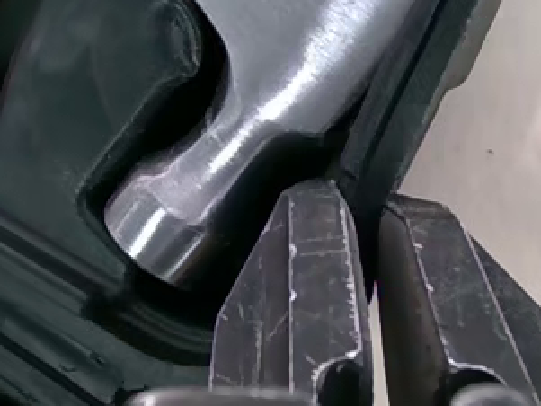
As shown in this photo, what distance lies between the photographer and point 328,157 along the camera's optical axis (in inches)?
3.81

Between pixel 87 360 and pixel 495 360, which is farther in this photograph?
pixel 87 360

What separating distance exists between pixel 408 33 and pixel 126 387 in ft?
0.21

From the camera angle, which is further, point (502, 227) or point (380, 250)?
point (502, 227)

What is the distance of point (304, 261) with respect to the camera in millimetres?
70

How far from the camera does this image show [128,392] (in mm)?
105

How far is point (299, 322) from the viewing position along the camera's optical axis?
6.2 centimetres

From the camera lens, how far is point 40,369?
0.11 m

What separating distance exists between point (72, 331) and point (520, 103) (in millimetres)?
88

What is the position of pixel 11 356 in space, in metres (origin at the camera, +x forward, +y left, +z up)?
(0.110, 0.039, -0.023)

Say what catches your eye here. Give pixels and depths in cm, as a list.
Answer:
- steel-headed hammer (301, 29): 10.8 cm

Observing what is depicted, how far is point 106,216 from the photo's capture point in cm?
11.0

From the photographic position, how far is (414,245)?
7.3 centimetres

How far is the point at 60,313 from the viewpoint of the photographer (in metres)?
0.11

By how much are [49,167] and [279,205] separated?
0.05 meters

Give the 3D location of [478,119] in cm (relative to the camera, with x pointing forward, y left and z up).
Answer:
(13.3, -4.0, 1.6)

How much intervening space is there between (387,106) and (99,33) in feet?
0.19

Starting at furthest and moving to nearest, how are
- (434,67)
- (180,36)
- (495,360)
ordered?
1. (180,36)
2. (434,67)
3. (495,360)
